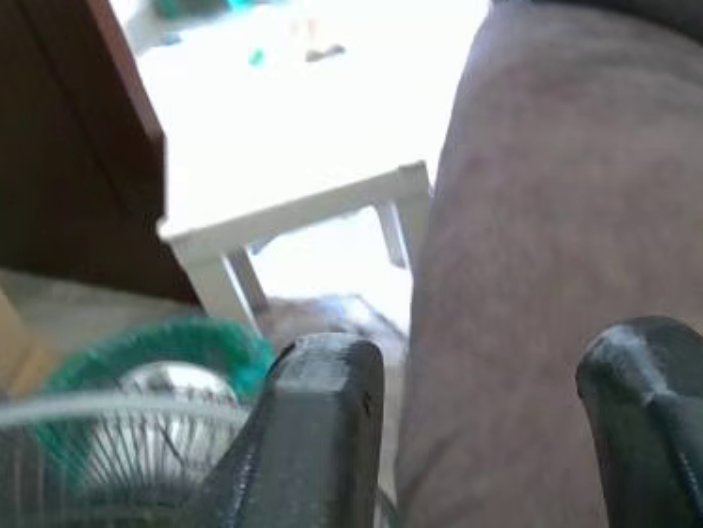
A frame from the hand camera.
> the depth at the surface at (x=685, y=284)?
about 323 millimeters
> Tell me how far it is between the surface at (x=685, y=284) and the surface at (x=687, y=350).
about 260 millimeters
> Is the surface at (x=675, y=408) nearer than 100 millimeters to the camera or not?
yes
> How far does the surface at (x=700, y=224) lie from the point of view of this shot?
about 363 millimeters
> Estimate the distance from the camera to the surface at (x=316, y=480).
about 64 millimeters
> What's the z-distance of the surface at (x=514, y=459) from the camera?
about 280 millimeters
